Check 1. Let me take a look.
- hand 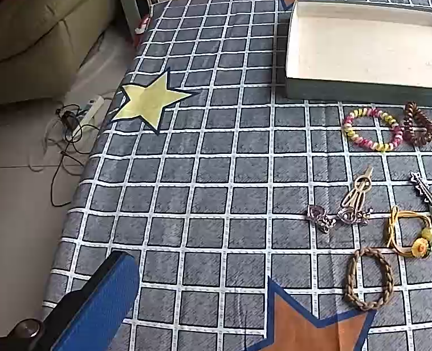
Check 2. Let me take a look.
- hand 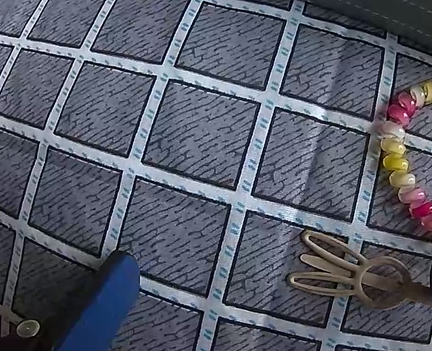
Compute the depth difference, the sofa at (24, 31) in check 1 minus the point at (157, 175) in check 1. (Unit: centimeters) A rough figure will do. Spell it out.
sixty centimetres
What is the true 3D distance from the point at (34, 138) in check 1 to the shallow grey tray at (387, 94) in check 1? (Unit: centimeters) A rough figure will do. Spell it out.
one hundred thirty-six centimetres
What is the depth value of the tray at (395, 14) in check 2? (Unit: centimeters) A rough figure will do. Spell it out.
eleven centimetres
